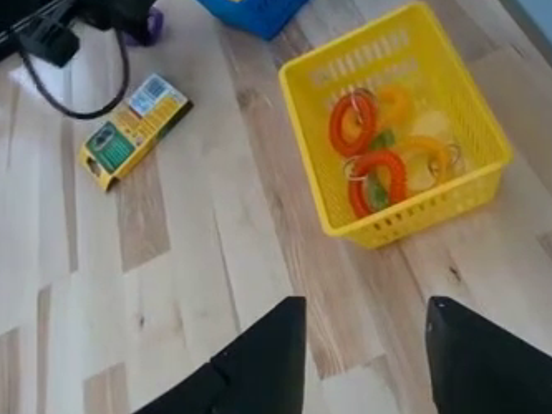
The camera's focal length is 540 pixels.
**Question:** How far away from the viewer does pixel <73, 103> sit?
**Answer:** 60.1 centimeters

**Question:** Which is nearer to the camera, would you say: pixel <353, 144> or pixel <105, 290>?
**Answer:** pixel <353, 144>

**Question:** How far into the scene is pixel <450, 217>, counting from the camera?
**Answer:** 33.7 centimeters

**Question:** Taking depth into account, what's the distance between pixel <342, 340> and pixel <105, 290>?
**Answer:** 21.1 centimeters

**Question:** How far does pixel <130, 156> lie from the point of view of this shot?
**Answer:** 49.9 centimeters

